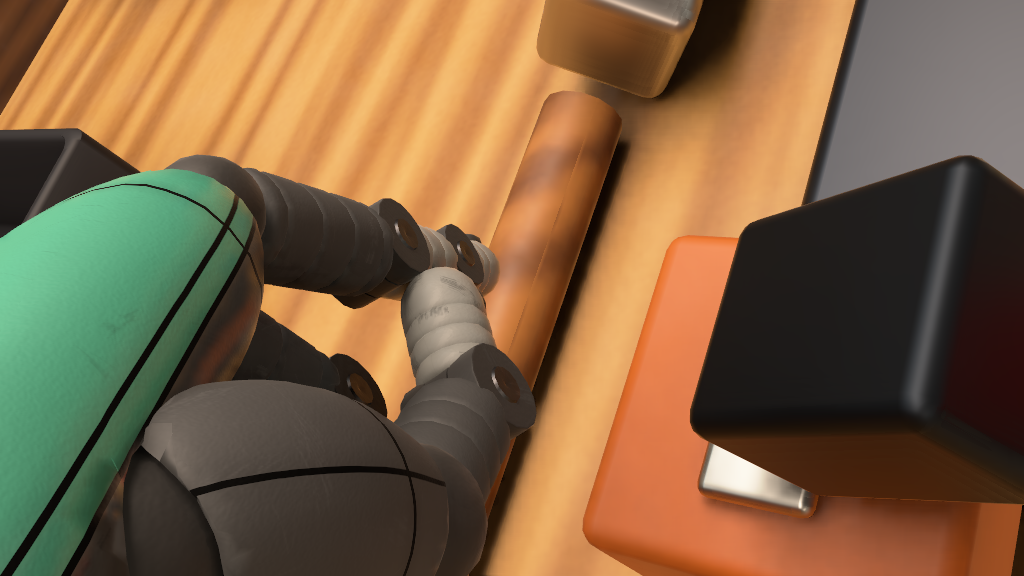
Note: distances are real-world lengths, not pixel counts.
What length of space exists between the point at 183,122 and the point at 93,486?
0.58m

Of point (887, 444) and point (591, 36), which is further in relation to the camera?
point (591, 36)

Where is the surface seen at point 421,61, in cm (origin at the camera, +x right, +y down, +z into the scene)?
(-4.9, -12.3, 53.2)

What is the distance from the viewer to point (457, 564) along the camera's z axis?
0.13m

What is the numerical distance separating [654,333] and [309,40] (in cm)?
40.9

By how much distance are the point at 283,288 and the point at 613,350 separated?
0.20m

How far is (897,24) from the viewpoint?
0.35 meters

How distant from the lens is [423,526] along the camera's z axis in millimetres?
119

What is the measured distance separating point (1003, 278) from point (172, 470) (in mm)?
130

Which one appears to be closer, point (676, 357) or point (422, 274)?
point (422, 274)

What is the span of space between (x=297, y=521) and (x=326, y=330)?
1.242 ft

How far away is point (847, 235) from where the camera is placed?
0.18 metres

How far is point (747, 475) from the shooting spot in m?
0.22

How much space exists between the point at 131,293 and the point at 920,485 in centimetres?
13.7

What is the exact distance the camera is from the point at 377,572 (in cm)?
11.2

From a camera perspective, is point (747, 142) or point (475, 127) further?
point (475, 127)

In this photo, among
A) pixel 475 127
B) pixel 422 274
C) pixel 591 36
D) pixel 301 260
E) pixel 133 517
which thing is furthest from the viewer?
pixel 475 127

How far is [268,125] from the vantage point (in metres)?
0.58

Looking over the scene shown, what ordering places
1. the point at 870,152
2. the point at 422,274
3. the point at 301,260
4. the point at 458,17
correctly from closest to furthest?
1. the point at 301,260
2. the point at 422,274
3. the point at 870,152
4. the point at 458,17

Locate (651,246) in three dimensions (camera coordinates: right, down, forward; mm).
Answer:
(57, -17, 398)

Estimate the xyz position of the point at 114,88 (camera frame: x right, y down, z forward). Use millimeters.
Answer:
(-283, -142, 698)

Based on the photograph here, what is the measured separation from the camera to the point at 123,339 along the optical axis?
0.326ft

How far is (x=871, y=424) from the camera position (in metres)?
0.15
